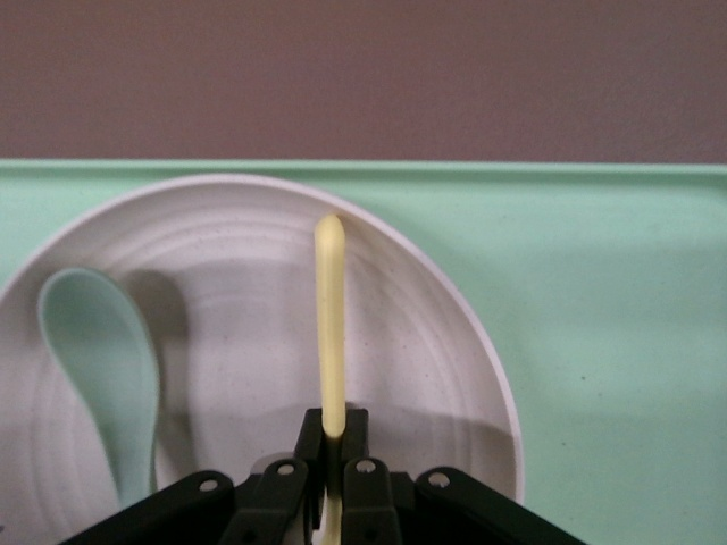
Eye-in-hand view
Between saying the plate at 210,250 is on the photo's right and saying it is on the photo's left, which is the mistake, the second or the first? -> the first
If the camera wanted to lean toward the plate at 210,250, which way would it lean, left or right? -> left
